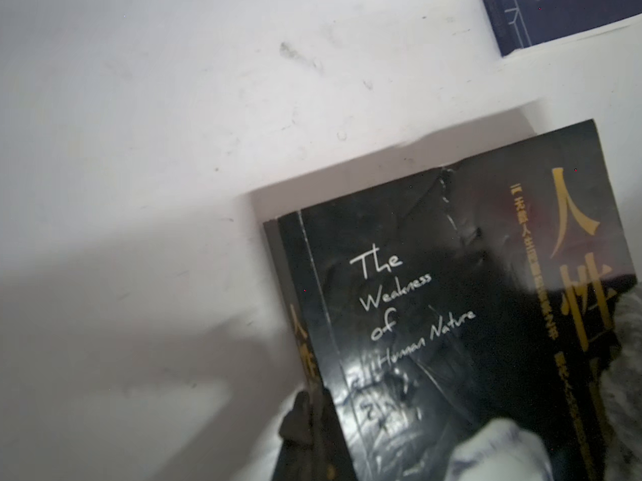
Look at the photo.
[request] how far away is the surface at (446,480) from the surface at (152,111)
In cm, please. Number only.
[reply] 14.4
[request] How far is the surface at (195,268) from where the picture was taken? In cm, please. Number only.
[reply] 10.1
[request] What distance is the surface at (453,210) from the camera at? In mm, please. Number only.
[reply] 122
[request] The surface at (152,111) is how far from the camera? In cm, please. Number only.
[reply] 9.6
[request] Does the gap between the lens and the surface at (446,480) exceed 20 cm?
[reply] No.
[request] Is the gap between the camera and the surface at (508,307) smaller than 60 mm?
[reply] No.
